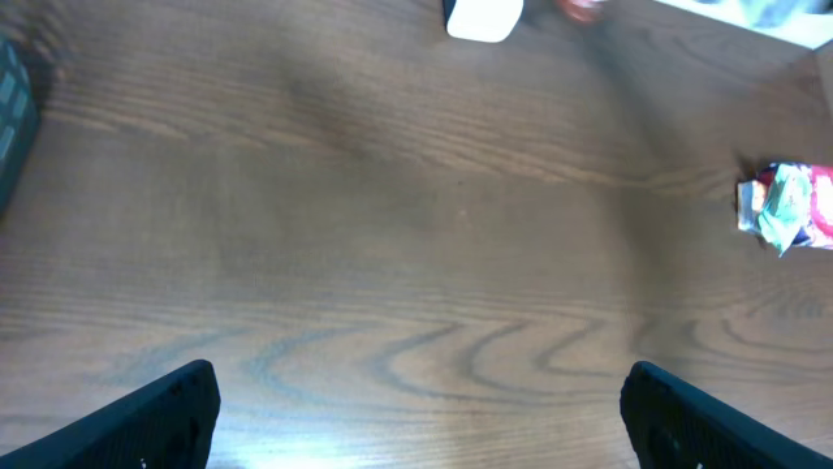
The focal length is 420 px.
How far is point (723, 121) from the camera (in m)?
0.691
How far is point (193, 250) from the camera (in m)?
0.394
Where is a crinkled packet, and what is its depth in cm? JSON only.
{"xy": [785, 199], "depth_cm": 60.5}
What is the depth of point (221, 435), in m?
0.368
